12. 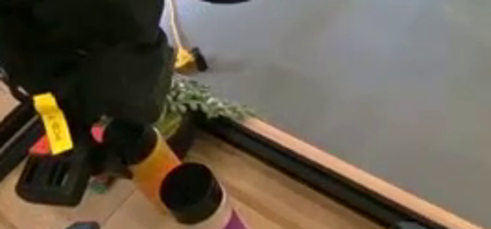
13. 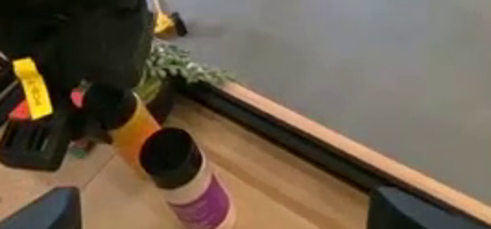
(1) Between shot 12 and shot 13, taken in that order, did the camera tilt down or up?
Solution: Down.
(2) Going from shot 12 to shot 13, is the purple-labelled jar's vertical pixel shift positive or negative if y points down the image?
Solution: Negative.
